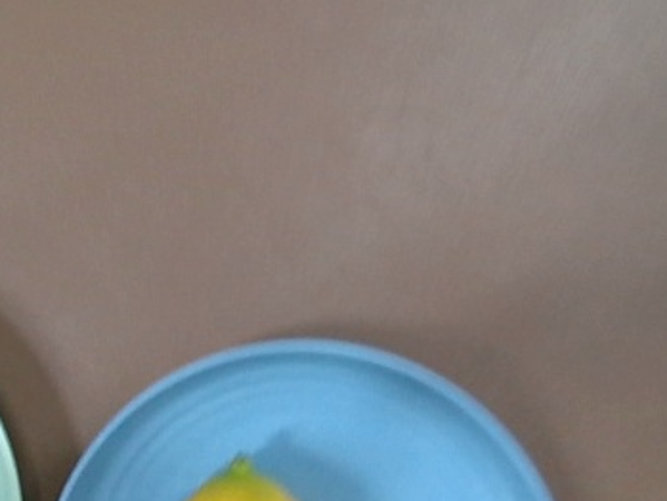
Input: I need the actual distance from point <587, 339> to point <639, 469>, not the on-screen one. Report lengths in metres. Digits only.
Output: 0.055
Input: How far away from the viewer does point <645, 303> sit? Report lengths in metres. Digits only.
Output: 0.295
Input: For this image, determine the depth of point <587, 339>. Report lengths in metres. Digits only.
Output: 0.294
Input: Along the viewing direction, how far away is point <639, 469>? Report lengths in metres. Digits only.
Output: 0.291
